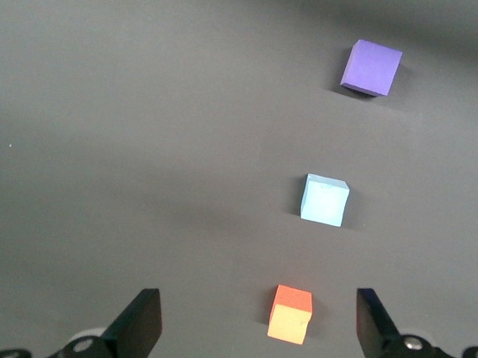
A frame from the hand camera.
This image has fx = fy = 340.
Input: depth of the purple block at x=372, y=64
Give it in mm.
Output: About 461 mm
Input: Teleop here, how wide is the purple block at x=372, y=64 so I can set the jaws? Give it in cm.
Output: About 6.5 cm
